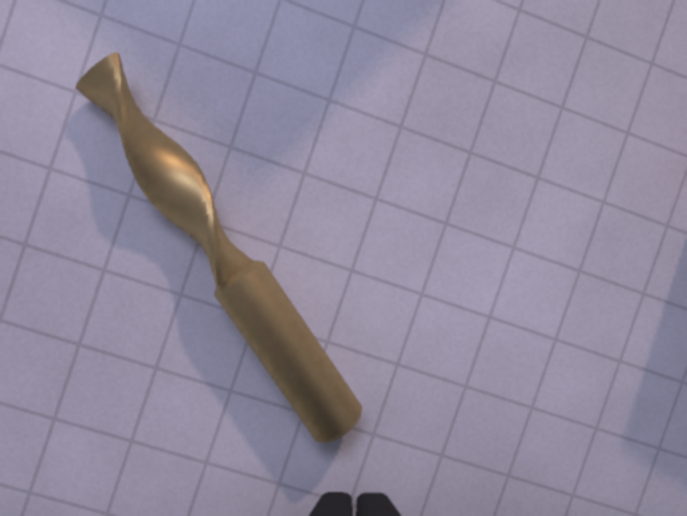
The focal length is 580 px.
> Not the pixel distance, the real one: how far is the spot at pixel (281,413) from the spot at pixel (311,121)?
A. 0.06 metres B. 0.01 metres C. 0.03 metres
A. 0.06 metres
> the depth at the spot at pixel (173,157)?
A. 0.23 metres B. 0.10 metres
B. 0.10 metres
> So how far away from us is the spot at pixel (289,121) in this picture?
A. 0.06 metres B. 0.11 metres
B. 0.11 metres
> What's the range from the camera to the spot at pixel (285,168)?
A. 0.11 metres B. 0.21 metres
A. 0.11 metres
> For this image, determine the depth of the spot at pixel (326,194).
A. 0.11 metres B. 0.06 metres C. 0.03 metres
A. 0.11 metres
> The spot at pixel (311,121): less than 0.2 metres from camera?
A. No B. Yes
B. Yes
